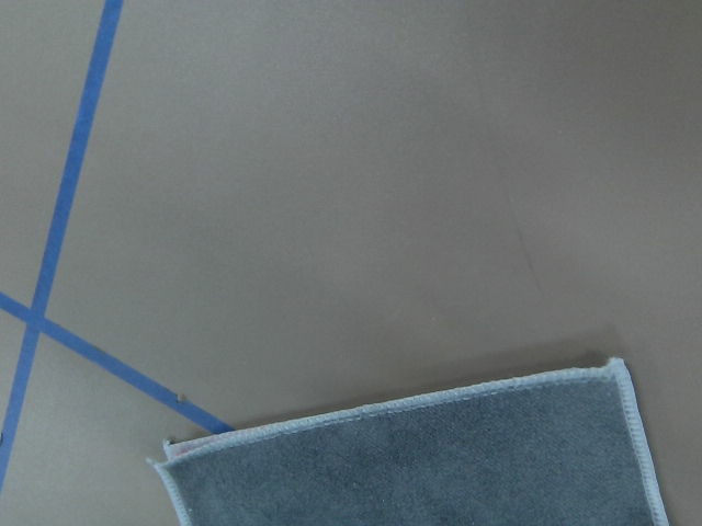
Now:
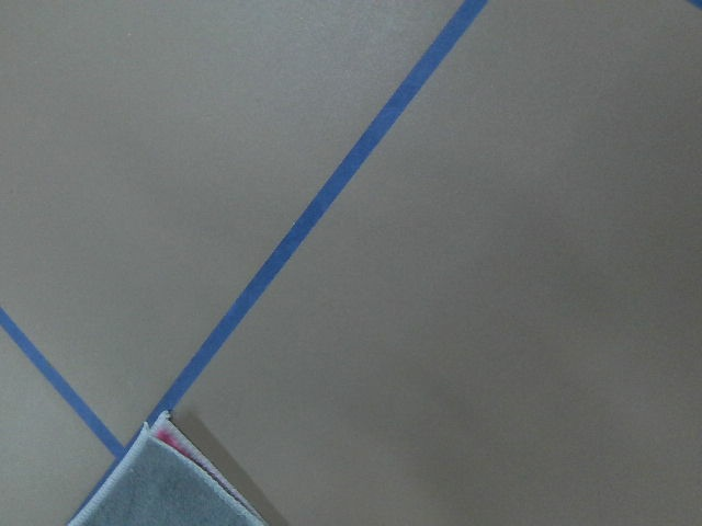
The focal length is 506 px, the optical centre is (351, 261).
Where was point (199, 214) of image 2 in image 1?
[13, 26]
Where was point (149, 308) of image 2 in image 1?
[2, 152]
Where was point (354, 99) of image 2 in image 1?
out of view
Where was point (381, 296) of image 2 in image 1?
[219, 34]
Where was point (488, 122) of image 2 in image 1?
out of view
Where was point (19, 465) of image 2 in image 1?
out of view
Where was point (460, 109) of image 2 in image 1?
out of view
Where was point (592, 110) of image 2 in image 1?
out of view
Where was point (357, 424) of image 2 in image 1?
[240, 185]
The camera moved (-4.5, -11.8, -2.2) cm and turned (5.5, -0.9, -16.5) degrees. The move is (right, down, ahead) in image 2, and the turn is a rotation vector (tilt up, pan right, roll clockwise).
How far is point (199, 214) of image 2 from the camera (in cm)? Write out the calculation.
Same point in image 1: (13, 26)
Lens distortion: small
With the camera's turn undone = (13, 26) rotated by (-5.5, 0.9, 16.5) degrees = (109, 5)
Disparity in y = 5 − 214 = -209 px
Pixels from centre = 5 − 261 = -256 px
Depth = (focal length × move down − pixels from centre × move ahead) / disparity = (506 × (-11.8) − (-256) × (-2.2)) / (-209) = (-5970.8 − 563.2) / (-209) = -6534 / (-209) = 31.3 cm
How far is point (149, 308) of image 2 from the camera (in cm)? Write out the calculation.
Same point in image 1: (2, 152)
Lens distortion: small
With the camera's turn undone = (2, 152) rotated by (-5.5, 0.9, 16.5) degrees = (59, 112)
Disparity in y = 112 − 308 = -196 px
Pixels from centre = 112 − 261 = -149 px
Depth = (focal length × move down − pixels from centre × move ahead) / disparity = (506 × (-11.8) − (-149) × (-2.2)) / (-196) = (-5970.8 − 327.8) / (-196) = -6298.6 / (-196) = 32.1 cm
